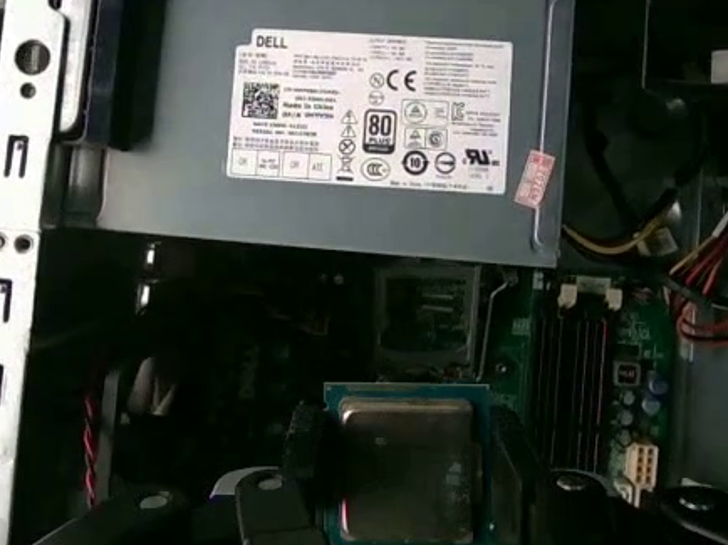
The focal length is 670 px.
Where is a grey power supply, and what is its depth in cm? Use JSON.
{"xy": [329, 101], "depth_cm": 18.6}
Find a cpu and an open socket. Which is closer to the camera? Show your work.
Cpu: at (405, 461), depth: about 14.5 cm
Open socket: at (426, 312), depth: about 32.1 cm
Comparison: 14.5 < 32.1
Closer to the camera: cpu
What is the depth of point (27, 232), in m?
0.172
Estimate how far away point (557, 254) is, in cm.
18.1
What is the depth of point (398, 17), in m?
0.186
